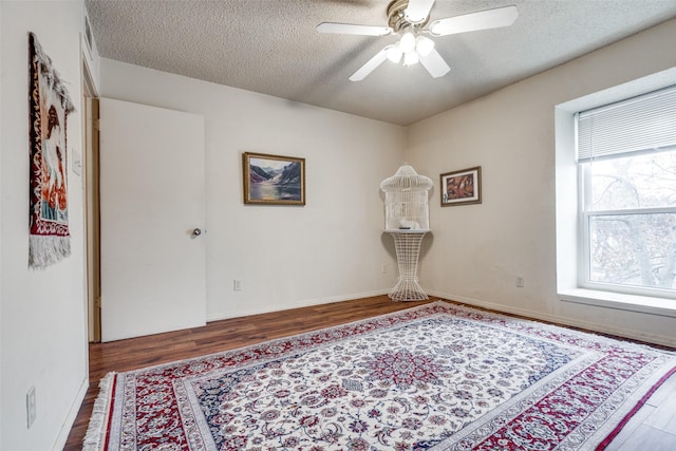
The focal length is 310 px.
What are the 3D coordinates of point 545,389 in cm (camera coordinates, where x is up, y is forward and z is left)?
(-92, 173, -116)

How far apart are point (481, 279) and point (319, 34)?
121 inches

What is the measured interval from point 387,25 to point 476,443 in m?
2.61

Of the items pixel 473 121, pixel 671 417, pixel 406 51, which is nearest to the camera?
pixel 671 417

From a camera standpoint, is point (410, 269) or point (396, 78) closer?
point (396, 78)

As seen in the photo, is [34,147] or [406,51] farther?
[406,51]

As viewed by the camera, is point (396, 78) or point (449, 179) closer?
point (396, 78)

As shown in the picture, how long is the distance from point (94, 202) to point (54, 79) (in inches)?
61.0

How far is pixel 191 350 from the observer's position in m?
2.37

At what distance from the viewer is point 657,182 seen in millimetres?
2670

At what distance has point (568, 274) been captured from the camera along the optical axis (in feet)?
10.1

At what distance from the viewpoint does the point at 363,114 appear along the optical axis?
419cm

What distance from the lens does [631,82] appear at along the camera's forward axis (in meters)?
2.52

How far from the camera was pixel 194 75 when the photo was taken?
3074 millimetres

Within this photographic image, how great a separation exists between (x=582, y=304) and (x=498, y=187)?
1395 millimetres

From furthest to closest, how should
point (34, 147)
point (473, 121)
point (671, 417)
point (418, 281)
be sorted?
point (418, 281), point (473, 121), point (671, 417), point (34, 147)

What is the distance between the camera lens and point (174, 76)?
305 centimetres

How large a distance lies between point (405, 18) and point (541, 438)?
241 centimetres

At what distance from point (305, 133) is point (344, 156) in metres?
0.62

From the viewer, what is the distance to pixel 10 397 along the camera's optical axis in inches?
35.3

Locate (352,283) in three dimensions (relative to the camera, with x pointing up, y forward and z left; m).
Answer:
(-0.78, 4.14, -0.19)

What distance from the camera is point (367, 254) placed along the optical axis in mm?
4289

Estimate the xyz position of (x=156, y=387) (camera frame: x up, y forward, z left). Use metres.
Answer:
(-0.94, 1.80, 1.05)
